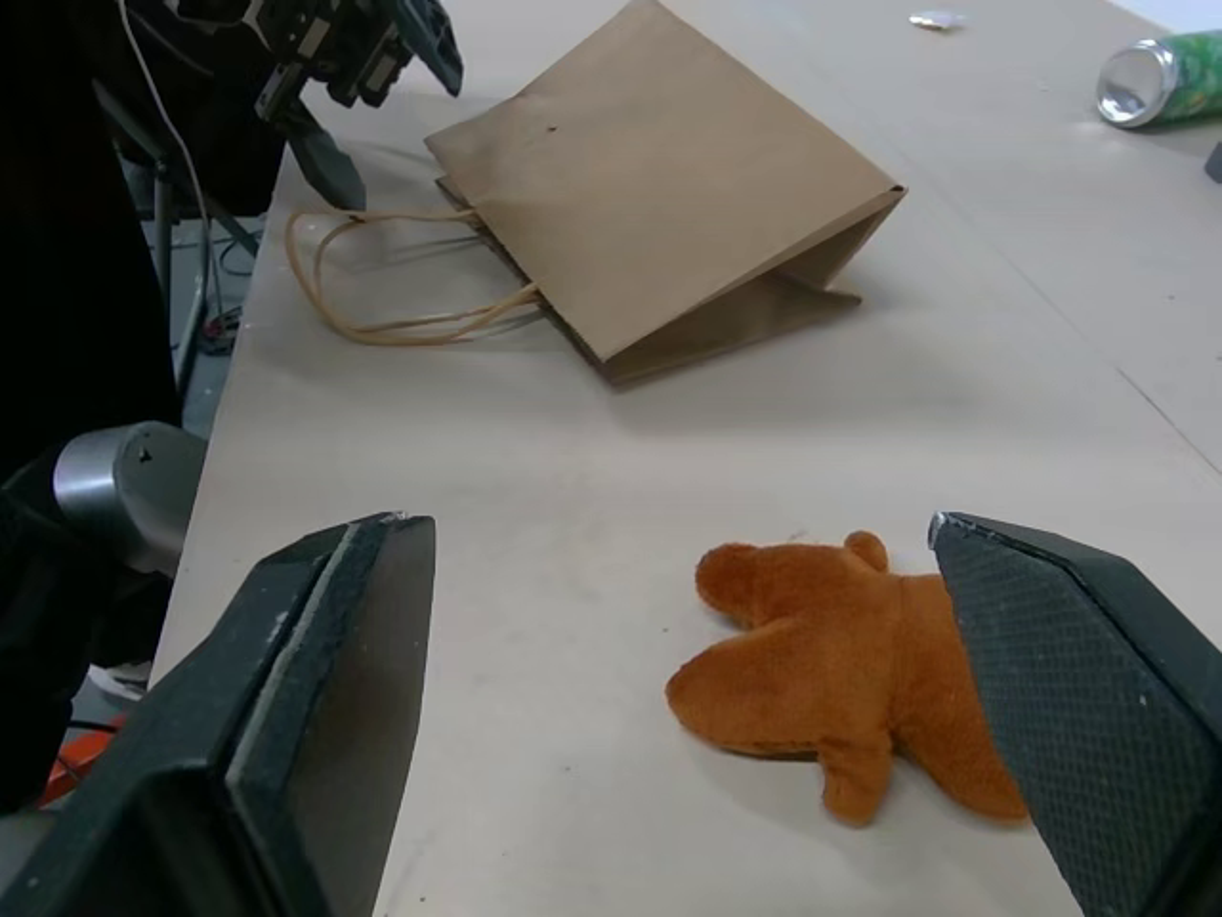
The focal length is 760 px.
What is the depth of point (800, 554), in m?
0.220
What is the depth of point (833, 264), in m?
0.326
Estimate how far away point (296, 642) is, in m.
0.064
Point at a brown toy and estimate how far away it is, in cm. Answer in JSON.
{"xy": [846, 669], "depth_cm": 18.9}
